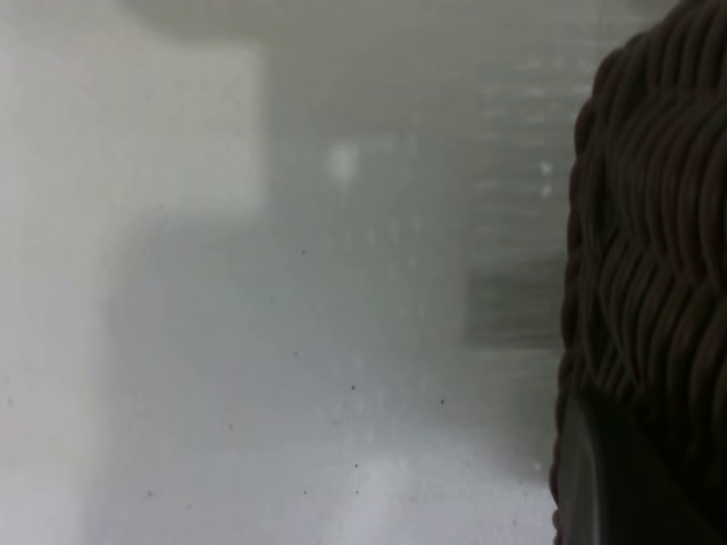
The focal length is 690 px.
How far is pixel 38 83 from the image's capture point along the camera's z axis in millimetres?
158

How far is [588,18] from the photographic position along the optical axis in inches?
6.71

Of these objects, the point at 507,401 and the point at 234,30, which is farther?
the point at 507,401

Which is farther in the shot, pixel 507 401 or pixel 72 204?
pixel 507 401

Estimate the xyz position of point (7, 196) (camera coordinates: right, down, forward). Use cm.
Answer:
(-8.5, -2.0, 16.4)

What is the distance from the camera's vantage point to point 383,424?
195 millimetres

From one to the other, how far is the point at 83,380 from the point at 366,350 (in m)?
0.073

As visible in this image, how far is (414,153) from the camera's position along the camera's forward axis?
0.175m

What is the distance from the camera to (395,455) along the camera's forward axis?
7.79 inches

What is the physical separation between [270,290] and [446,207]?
5.0cm

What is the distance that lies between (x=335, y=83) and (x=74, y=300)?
3.27 inches

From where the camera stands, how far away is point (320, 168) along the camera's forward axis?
0.172 meters

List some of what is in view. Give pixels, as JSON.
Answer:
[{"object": "woven wall", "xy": [659, 226]}]

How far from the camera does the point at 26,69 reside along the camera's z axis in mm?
157

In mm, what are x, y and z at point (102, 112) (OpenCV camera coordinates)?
(-62, -39, 162)

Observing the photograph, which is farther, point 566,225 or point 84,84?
point 566,225

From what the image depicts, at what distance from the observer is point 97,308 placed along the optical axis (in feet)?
0.571

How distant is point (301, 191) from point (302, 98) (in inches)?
0.88
